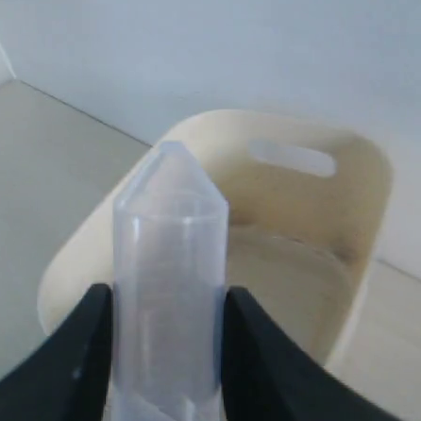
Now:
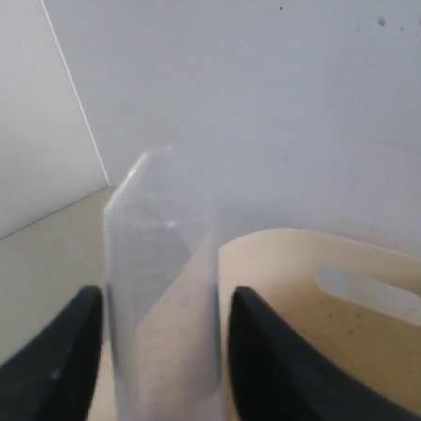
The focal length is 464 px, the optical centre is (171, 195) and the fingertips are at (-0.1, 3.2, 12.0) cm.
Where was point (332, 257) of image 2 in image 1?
[264, 130]
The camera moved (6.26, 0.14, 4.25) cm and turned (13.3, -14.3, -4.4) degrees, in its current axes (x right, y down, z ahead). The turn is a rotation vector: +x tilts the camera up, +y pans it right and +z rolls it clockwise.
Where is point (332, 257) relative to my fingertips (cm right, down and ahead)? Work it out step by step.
Match in image 1: (264, 130)
Lens distortion: small
Without the rotation = (264, 130) rotated by (-13.3, 14.3, 4.4) degrees = (394, 251)
Shift in x = 394 - 332 = 62 px
Pixels from centre = 394 - 171 = 223 px
Depth = (focal length × move right - pixels from centre × move ahead) / shift = (464 × 6.26 - 223 × 4.25) / 62 = (2904.64 - 947.75) / 62 = 1956.89 / 62 = 31.6 cm
Right of the camera = (x - centre x) × depth / focal length = (332 - 171) × 31.6 / 464 = 11.0 cm
Down from the camera = (y - centre y) × depth / focal length = (257 - 195) × 31.6 / 464 = 4.2 cm
Offset = (right, down, depth) - fingertips = (11.0, 4.2, 31.6) - (-0.1, 3.2, 12.0) = (11.1, 1.0, 19.6) cm
Is that point where the fingertips would close? no
